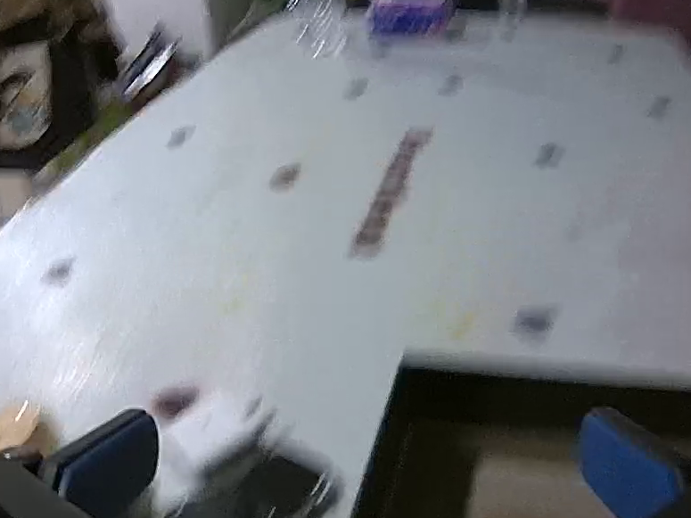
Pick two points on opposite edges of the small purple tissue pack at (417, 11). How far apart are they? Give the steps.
Actual span ≈ 12.8 cm
Opposite edges: (369, 11), (455, 11)
Apparent span = 455 - 369 = 86 px
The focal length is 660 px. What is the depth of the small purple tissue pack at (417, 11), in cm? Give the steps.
Depth = focal length * actual span / apparent span = 660 * 12.8 / 86 = 98.2 cm
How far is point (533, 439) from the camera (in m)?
0.313
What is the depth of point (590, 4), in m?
1.846
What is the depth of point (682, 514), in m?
0.068
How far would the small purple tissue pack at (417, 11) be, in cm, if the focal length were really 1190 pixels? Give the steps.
Depth = focal length * actual span / apparent span = 1190 * 12.8 / 86 = 177.1 cm
